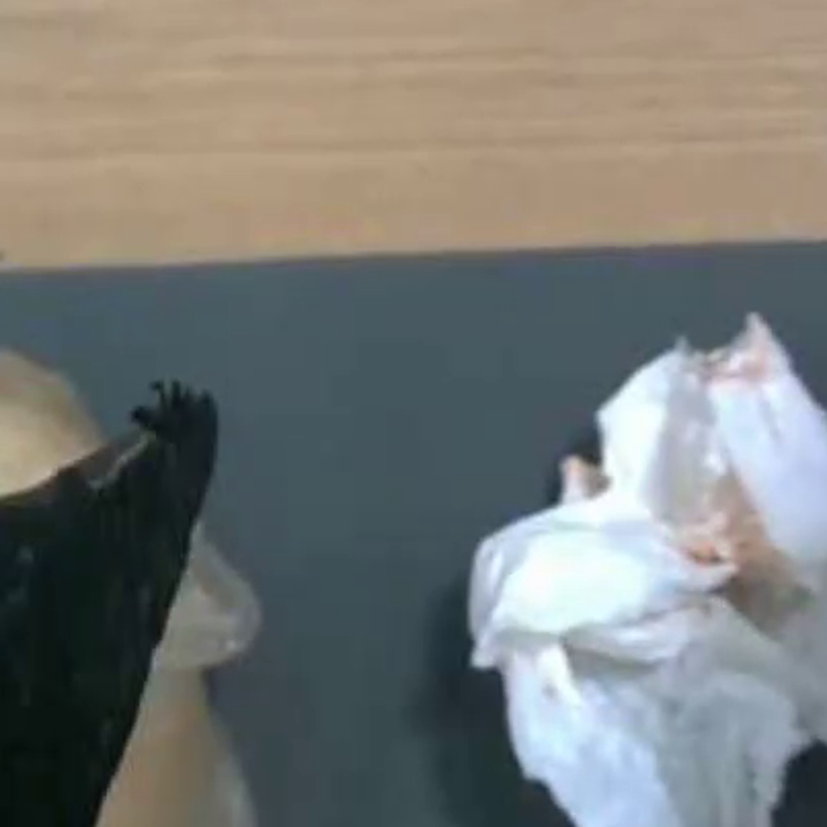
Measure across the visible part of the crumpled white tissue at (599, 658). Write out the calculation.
True span: about 5.4 cm
Edge pixels: (469, 607), (814, 744)
Span in pixels = sqrt((814 - 469)^2 + (744 - 607)^2) = 371 px
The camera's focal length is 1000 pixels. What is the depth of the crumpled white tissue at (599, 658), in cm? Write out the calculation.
Depth = focal length * true span / span in pixels = 1000 * 5.4 / 371 = 14.6 cm
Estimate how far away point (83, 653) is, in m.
0.093
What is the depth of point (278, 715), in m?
0.158
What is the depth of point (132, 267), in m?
0.206
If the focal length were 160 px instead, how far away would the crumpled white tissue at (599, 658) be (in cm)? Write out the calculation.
Depth = focal length * true span / span in pixels = 160 * 5.4 / 371 = 2.3 cm
